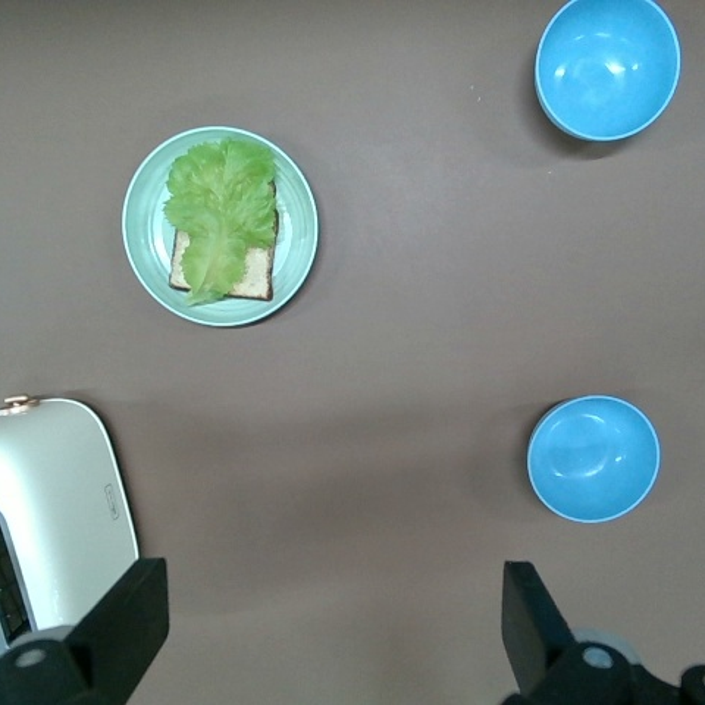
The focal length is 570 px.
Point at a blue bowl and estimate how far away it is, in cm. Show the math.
Location: (608, 62)
Edges: (535, 70), (679, 70)
Size in pixels = 679 − 535 = 144 px
Real size ≈ 13.1 cm
Depth = focal length × real size ÷ size in pixels = 570 × 13.1 ÷ 144 = 51.9 cm
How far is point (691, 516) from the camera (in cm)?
63.2
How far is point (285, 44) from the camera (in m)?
0.57
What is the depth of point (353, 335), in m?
0.61
